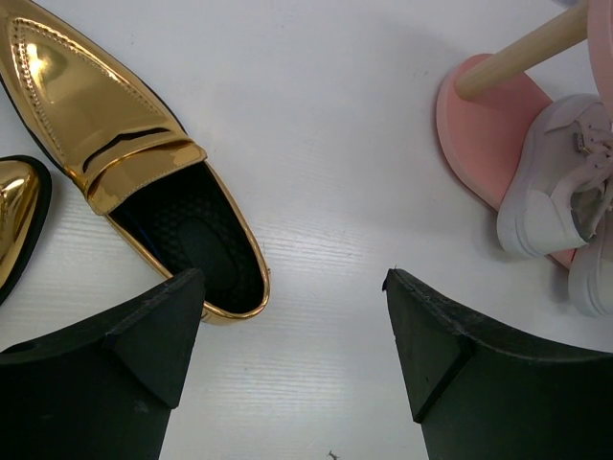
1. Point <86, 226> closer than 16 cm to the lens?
no
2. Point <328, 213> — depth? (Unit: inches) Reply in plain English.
The range from the camera to point <328, 213> is 15 in.
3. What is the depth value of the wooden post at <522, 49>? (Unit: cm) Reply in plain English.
The wooden post at <522, 49> sits 35 cm from the camera.
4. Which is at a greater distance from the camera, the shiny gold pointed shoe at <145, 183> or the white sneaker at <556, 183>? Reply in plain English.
Between the shiny gold pointed shoe at <145, 183> and the white sneaker at <556, 183>, the object deeper in the scene is the white sneaker.
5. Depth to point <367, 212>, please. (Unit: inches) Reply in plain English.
From the lens, point <367, 212> is about 16 in away.
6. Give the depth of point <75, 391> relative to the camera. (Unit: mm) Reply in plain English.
The range from the camera to point <75, 391> is 68 mm.
